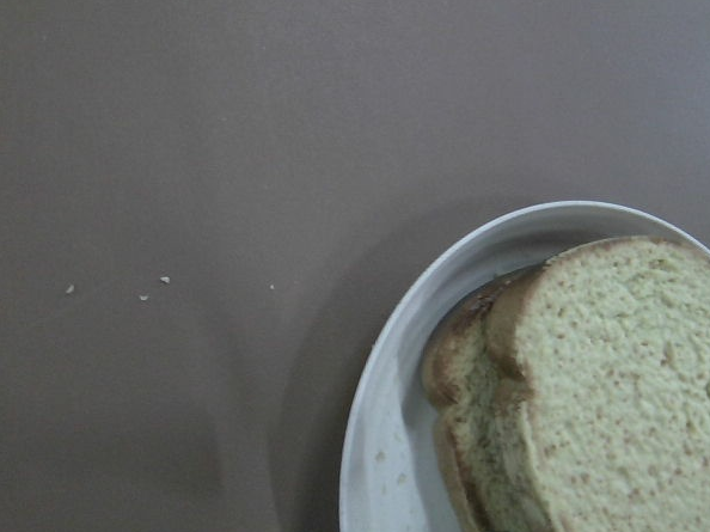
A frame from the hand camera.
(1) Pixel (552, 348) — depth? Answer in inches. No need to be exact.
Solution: 7 inches
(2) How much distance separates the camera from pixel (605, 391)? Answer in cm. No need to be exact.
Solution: 18 centimetres
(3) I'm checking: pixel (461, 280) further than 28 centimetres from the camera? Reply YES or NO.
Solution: NO
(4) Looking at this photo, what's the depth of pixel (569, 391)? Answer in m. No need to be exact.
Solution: 0.18 metres
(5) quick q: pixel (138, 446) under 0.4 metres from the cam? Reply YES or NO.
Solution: YES
